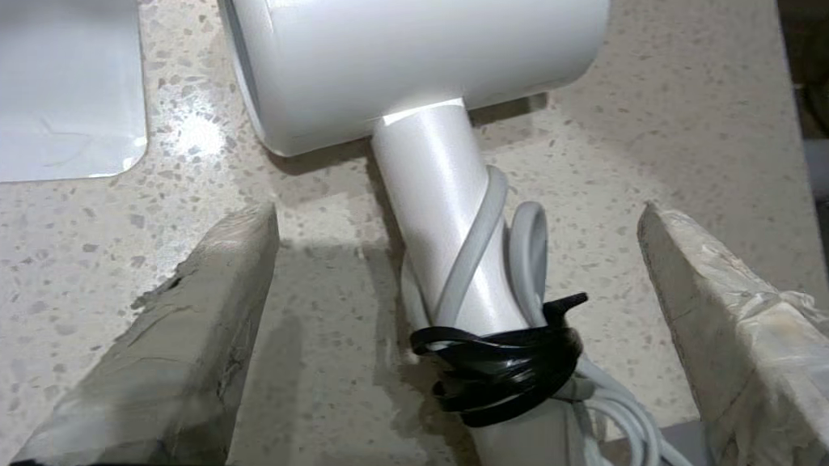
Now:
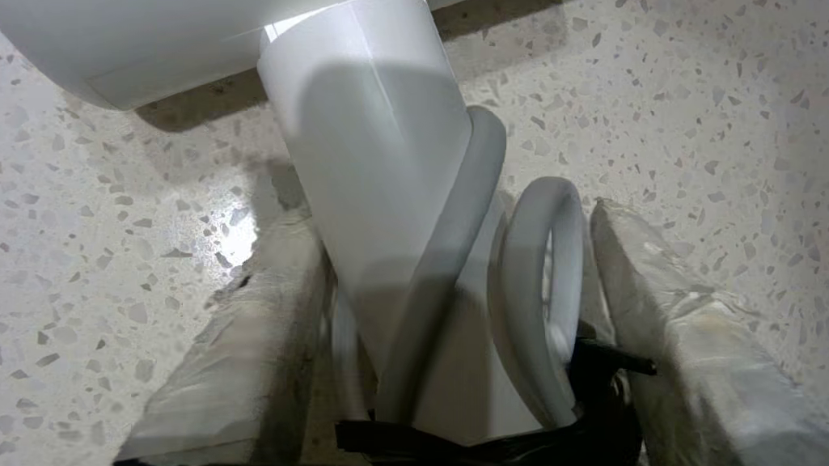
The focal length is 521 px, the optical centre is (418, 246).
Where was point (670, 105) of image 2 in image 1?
[596, 188]
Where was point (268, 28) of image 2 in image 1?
[385, 118]
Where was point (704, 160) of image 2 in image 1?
[617, 226]
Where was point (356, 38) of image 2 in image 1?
[429, 125]
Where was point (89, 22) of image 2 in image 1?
[306, 103]
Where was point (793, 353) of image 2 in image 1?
[675, 361]
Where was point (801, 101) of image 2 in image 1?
[678, 195]
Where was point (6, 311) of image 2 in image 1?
[167, 269]
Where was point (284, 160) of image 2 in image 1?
[357, 194]
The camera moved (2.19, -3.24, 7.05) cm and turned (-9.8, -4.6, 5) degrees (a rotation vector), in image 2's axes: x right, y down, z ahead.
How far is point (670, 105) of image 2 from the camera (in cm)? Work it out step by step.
Match in image 1: (596, 188)
Lens distortion: small
With the camera's turn undone = (596, 188) rotated by (9.8, 4.6, -5) degrees = (642, 73)
Shift in y = 73 - 105 = -32 px
Pixels from centre = 73 - 246 = -173 px
Depth = (focal length × move down - pixels from centre × move ahead) / shift = (521 × (-3.24) - (-173) × 7.05) / (-32) = (-1688.04 - (-1219.65)) / (-32) = -468.39 / (-32) = 14.6 cm
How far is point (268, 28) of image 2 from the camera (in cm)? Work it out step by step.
Match in image 1: (385, 118)
Lens distortion: small
With the camera's turn undone = (385, 118) rotated by (9.8, 4.6, -5) degrees = (411, 21)
Shift in x = 411 - 268 = 143 px
Pixels from centre = 411 - 418 = -7 px
Depth = (focal length × move right - pixels from centre × move ahead) / shift = (521 × 2.19 - (-7) × 7.05) / 143 = (1140.99 - (-49.35)) / 143 = 1190.34 / 143 = 8.3 cm
